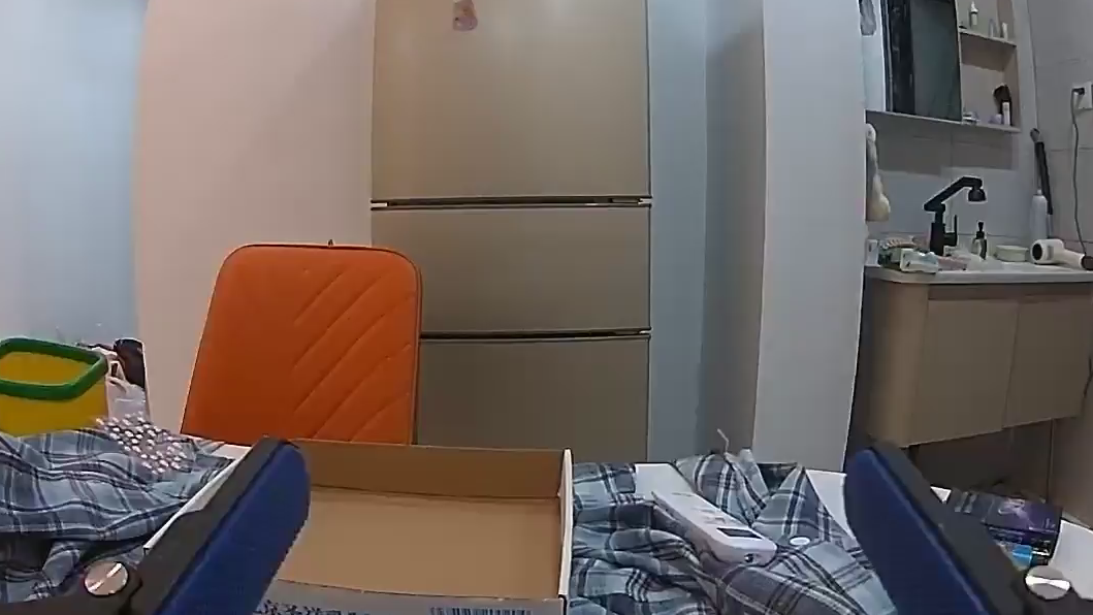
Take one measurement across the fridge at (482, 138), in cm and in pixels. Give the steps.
Actual size ~ 51.3 cm
Opposite edges: (373, 138), (648, 138)
Apparent size = 648 - 373 = 275 px
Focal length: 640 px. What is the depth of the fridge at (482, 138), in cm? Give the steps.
Distance from the camera = focal length * actual size / apparent size = 640 * 51.3 / 275 = 119.4 cm
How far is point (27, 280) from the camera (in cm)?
223.4
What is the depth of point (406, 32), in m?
1.11
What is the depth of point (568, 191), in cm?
115.4
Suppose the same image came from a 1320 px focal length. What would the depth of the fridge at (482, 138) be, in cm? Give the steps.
Distance from the camera = focal length * actual size / apparent size = 1320 * 51.3 / 275 = 246.2 cm
